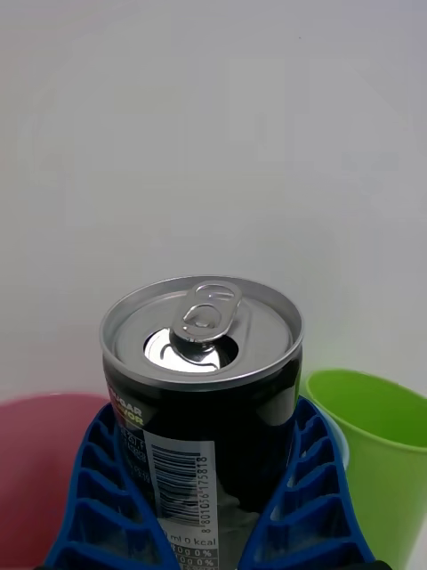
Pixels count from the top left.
(1) Report the depth value at the spot at <270, 29>.
(a) 34 centimeters (b) 23 centimeters
Solution: a
(2) Does the camera see the spot at <384, 335> at a greater distance than the spot at <147, 193>?
(a) Yes (b) No
Solution: a
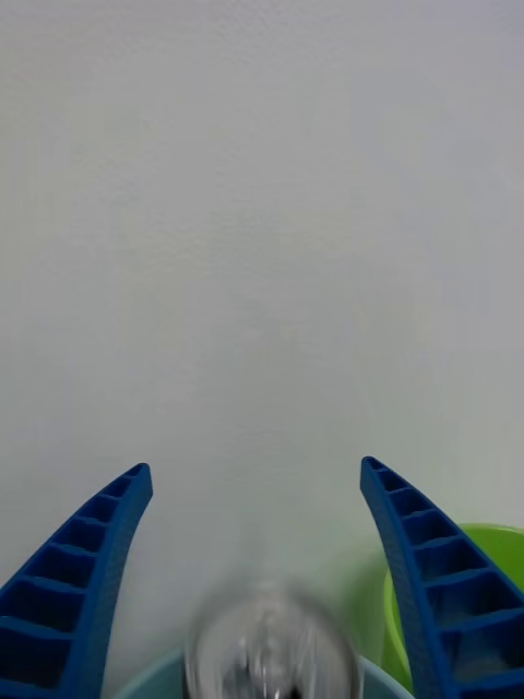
(3) Report the depth value at the spot at <431, 133>.
(a) 86 centimeters (b) 46 centimeters (c) 24 centimeters (d) 162 centimeters
Solution: c
(4) Does the camera see the spot at <444, 460> at a greater distance than the spot at <262, 507>?
(a) No (b) Yes
Solution: b
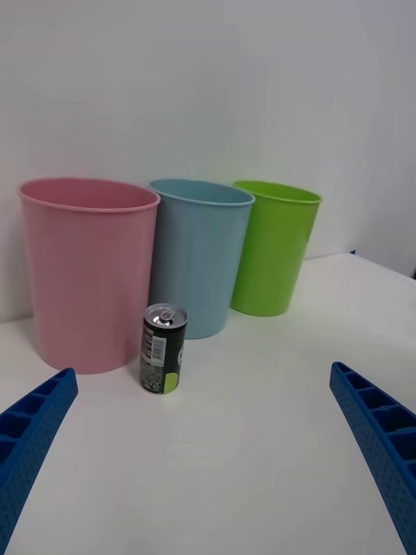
(5) Report the depth value at the spot at <285, 62>.
(a) 26 centimeters (b) 40 centimeters (c) 61 centimeters
Solution: c
(6) Does the camera see the spot at <255, 464> at a greater distance than the spot at <336, 185>?
(a) Yes (b) No
Solution: b
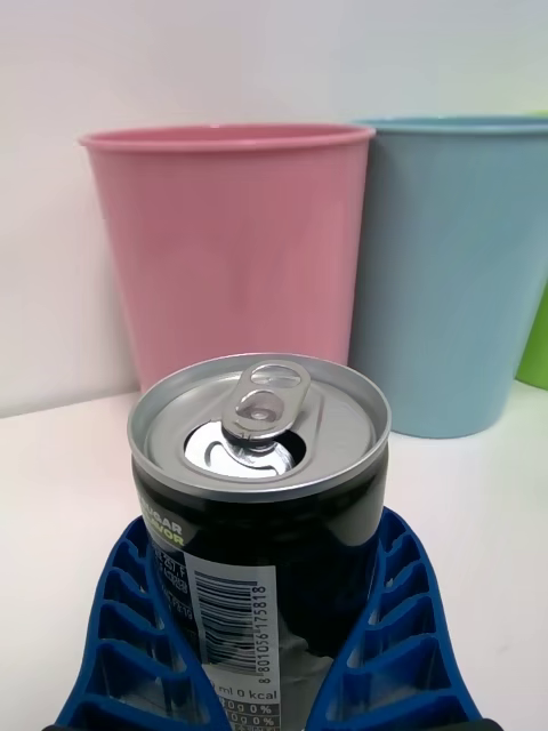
(7) Report the depth value at the spot at <344, 342>.
(a) 30 centimeters (b) 73 centimeters (c) 19 centimeters (d) 47 centimeters
Solution: a
(8) Does the camera see the spot at <532, 106> at a greater distance than the spot at <477, 476>?
(a) Yes (b) No
Solution: a
